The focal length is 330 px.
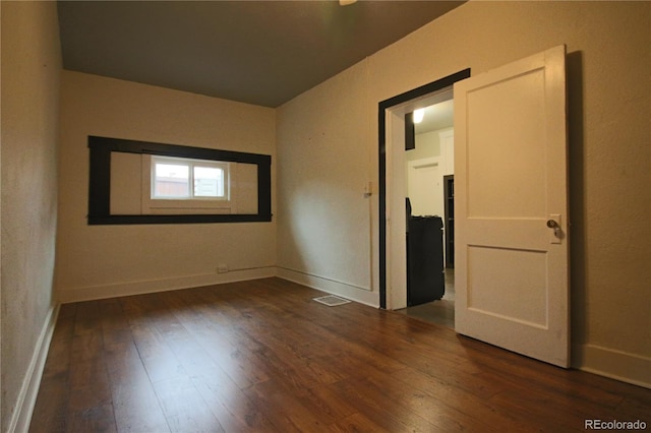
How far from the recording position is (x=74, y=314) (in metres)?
3.15

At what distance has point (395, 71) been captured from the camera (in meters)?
3.15

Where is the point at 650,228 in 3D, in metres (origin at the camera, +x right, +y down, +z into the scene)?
(1.73, 0.06, 1.75)

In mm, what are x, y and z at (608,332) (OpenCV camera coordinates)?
(1627, 669, 1883)

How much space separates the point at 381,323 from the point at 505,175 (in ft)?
5.04

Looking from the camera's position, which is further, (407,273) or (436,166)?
(436,166)

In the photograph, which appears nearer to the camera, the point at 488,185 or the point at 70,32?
the point at 488,185

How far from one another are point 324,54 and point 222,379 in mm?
3051

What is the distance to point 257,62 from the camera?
139 inches

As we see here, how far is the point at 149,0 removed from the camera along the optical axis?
2.49 m

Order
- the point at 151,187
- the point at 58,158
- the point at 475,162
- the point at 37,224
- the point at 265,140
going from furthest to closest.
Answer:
the point at 265,140 → the point at 151,187 → the point at 58,158 → the point at 475,162 → the point at 37,224

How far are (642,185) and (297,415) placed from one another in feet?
7.06

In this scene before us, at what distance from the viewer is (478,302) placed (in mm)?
2404

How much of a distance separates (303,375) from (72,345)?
1.78 m

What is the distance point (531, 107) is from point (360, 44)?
1.75 metres

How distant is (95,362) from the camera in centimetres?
211

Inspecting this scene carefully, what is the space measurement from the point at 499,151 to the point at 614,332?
1.26m

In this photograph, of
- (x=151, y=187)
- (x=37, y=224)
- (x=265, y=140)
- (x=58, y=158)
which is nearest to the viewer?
(x=37, y=224)

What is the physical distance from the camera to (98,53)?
328 centimetres

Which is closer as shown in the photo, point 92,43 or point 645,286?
point 645,286

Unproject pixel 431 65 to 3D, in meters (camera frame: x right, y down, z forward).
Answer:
(0.92, -1.30, 2.83)

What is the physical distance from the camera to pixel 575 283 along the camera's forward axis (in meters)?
2.00

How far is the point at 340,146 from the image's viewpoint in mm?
3816
